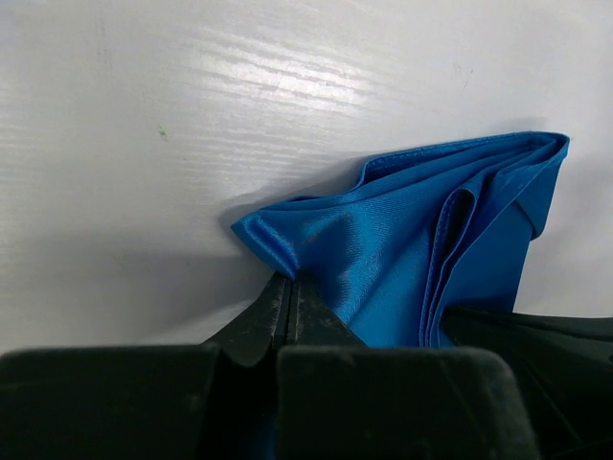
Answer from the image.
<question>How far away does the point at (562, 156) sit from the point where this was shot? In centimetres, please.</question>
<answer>I'd say 18.8 centimetres.</answer>
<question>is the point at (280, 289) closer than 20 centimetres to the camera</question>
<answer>yes</answer>
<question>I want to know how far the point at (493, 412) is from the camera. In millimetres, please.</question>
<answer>30 millimetres.</answer>
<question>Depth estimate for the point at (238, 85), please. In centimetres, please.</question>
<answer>Estimated at 11.6 centimetres.</answer>
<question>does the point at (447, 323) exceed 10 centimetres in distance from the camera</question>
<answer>yes</answer>
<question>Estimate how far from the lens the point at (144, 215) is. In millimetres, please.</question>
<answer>117 millimetres.</answer>
